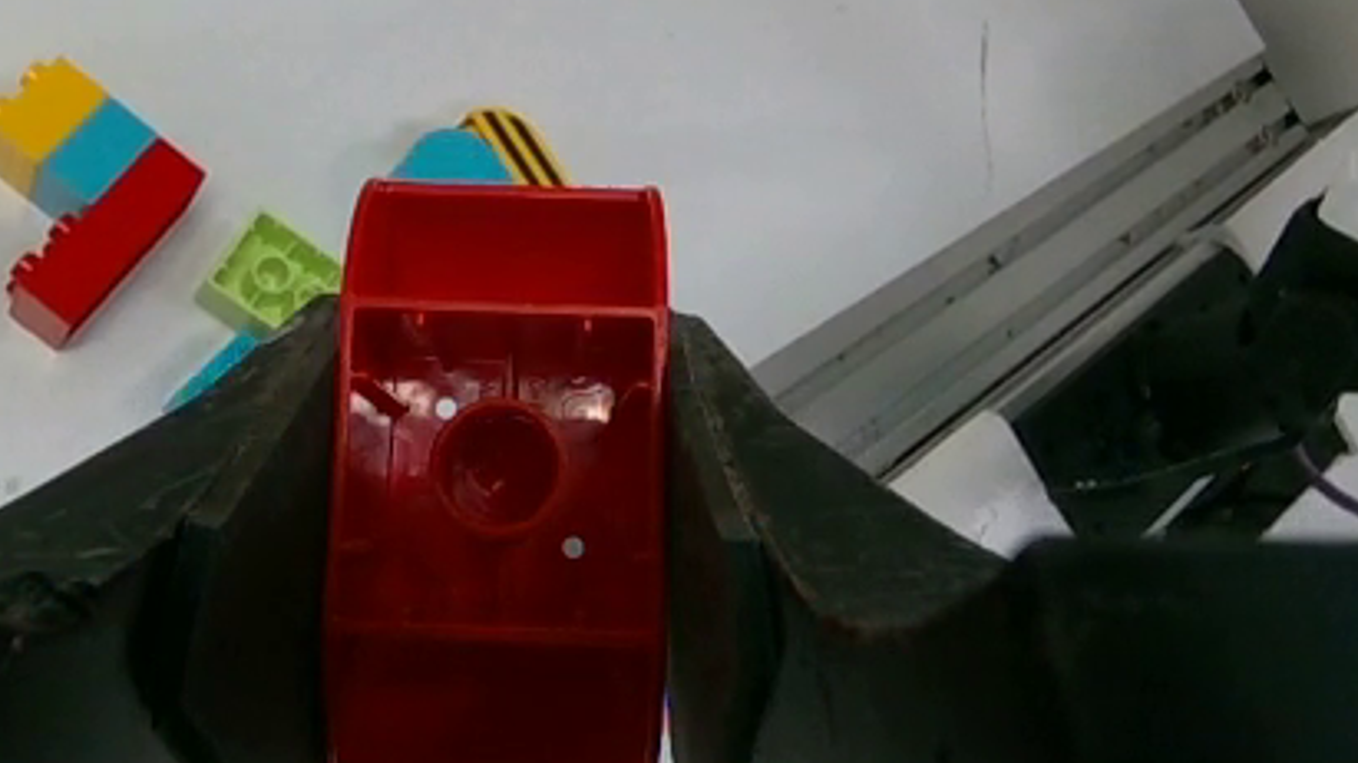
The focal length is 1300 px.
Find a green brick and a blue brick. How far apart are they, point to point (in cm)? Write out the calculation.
Green brick: at (269, 275), depth ≈ 41.1 cm
Blue brick: at (90, 160), depth ≈ 38.7 cm
Difference across the image ≈ 6.0 cm
Depth difference = 41.1 - 38.7 = 2.4 cm
Distance = sqrt(difference across the image^2 + depth difference^2) = sqrt(6.0^2 + 2.4^2) = 6.5 cm
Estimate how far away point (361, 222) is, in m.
0.138
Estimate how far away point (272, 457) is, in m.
0.101
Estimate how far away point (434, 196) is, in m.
0.140
